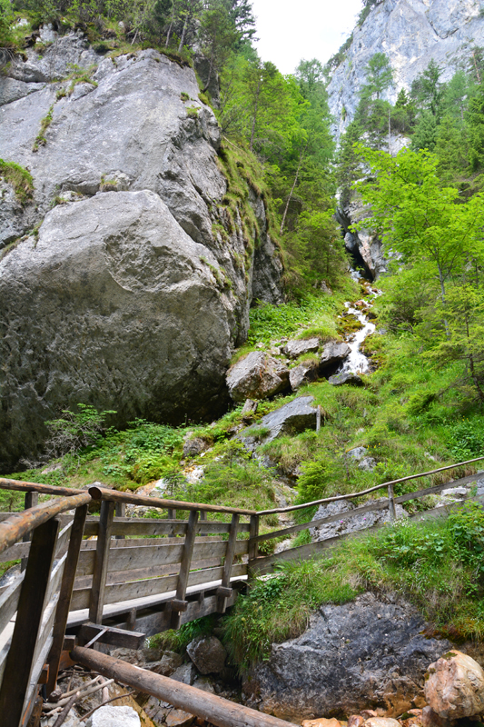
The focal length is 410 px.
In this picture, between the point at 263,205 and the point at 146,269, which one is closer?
the point at 146,269

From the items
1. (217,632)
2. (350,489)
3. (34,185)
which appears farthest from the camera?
(34,185)

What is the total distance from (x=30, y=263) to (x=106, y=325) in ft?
9.02

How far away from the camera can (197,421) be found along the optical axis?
14.2 metres

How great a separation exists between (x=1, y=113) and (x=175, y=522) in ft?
58.7

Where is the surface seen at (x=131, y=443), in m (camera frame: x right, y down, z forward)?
(-3.43, 2.46, 12.58)

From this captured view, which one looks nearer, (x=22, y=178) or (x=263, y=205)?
(x=22, y=178)

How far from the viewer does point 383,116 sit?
3638 cm

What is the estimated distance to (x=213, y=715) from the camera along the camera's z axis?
2461mm

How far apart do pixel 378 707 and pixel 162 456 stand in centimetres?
805

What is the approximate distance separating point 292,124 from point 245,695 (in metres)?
26.6

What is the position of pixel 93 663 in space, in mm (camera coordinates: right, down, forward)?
(-1012, 2038, 2758)

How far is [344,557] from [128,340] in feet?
29.6

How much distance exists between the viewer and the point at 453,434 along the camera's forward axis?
9094 mm

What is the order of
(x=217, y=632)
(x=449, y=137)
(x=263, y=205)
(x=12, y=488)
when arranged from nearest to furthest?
1. (x=12, y=488)
2. (x=217, y=632)
3. (x=263, y=205)
4. (x=449, y=137)

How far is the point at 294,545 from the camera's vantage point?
751 centimetres

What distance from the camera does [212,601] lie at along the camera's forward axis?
5.42 m

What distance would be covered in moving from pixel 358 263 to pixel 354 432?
23.0 m

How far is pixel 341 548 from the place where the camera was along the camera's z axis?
627 cm

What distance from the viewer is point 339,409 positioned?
38.5 feet

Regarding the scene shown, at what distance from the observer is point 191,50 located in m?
17.8

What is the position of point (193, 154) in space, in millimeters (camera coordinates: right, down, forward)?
(-1774, -7717, 14969)

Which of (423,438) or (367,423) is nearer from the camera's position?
(423,438)
